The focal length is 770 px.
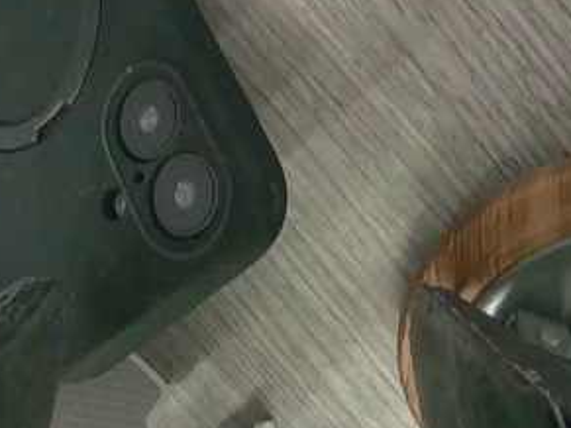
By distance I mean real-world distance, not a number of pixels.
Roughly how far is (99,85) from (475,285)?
0.09m

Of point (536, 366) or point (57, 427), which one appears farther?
point (57, 427)

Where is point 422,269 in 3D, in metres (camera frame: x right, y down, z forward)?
(0.030, 0.012, 0.172)

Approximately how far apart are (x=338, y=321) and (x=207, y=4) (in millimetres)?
79

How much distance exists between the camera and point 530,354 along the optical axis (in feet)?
0.35

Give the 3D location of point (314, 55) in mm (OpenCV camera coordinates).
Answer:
(6, -33, 162)

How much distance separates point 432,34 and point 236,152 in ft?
0.16

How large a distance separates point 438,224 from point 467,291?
1.7 cm

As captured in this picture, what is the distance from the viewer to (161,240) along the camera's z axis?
14.4cm

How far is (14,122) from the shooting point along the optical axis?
0.17 metres

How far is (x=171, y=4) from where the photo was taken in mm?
149

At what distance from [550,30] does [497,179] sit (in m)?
0.03

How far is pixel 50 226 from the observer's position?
0.16 meters

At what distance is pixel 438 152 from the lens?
6.44 inches

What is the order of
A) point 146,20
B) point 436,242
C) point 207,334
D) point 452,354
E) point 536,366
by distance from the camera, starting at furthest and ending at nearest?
point 207,334 → point 436,242 → point 146,20 → point 452,354 → point 536,366

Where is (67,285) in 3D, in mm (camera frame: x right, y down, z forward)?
(-45, 15, 158)

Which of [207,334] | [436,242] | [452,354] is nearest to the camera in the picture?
[452,354]

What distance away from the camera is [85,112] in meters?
0.16

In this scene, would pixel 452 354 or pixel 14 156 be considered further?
pixel 14 156

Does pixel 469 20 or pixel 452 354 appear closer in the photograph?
pixel 452 354

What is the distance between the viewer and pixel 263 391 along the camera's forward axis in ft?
0.66

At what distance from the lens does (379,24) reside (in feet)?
0.51

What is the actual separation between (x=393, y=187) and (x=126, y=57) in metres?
0.06
